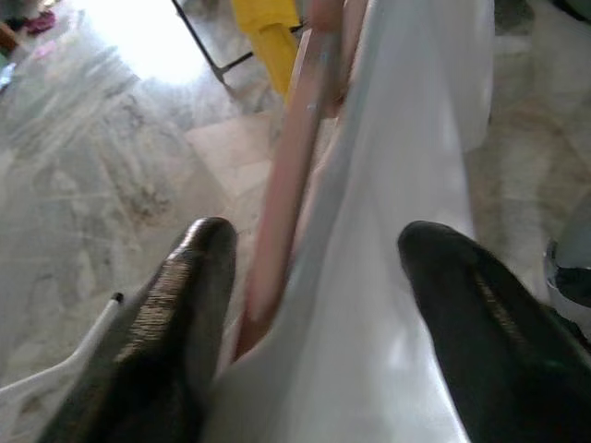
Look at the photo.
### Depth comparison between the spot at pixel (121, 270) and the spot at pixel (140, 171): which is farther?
the spot at pixel (140, 171)

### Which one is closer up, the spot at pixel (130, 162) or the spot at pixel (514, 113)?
the spot at pixel (514, 113)

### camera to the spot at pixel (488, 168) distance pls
92.0 cm

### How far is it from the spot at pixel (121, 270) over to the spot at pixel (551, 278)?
106.7 cm

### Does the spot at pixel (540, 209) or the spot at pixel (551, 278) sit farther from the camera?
the spot at pixel (540, 209)

